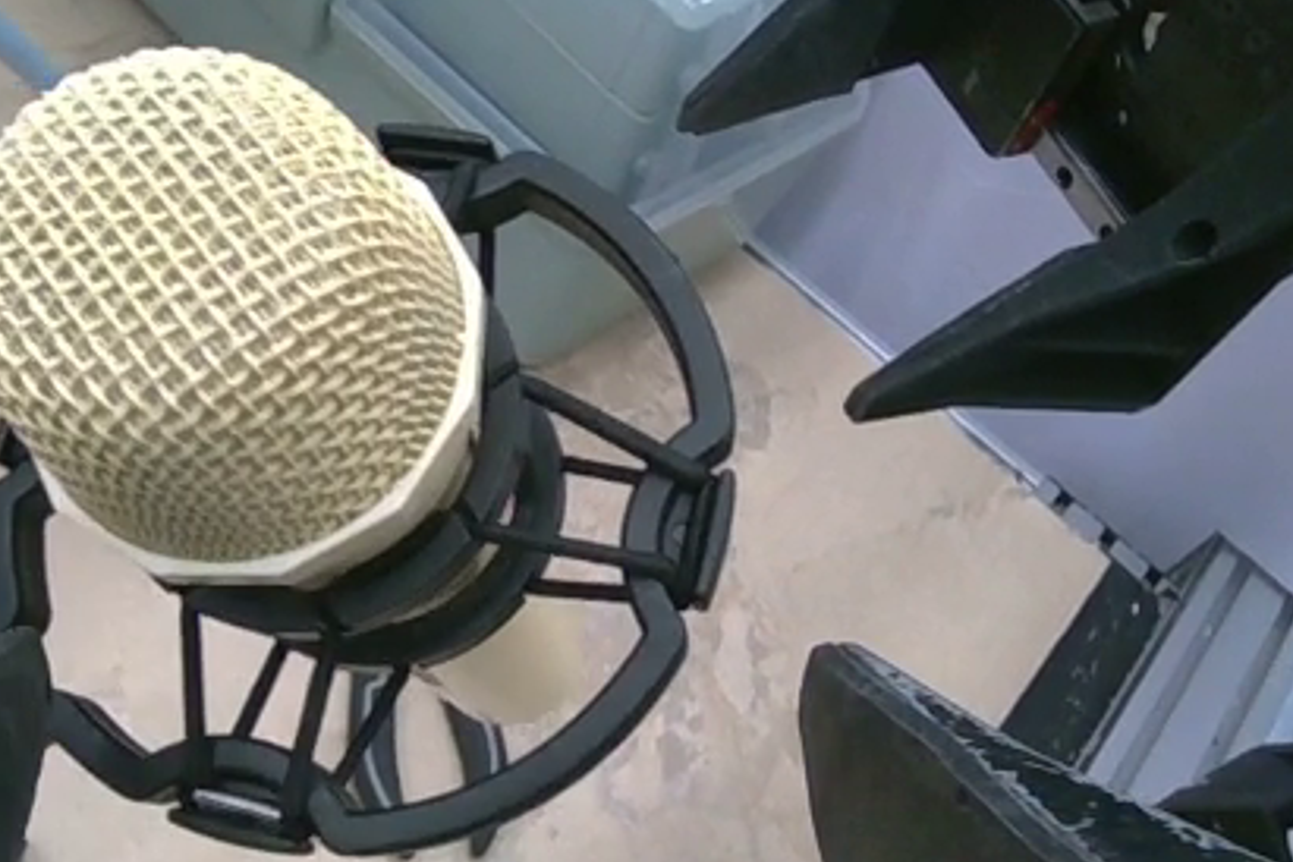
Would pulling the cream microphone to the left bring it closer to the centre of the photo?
no
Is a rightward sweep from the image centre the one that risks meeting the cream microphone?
no
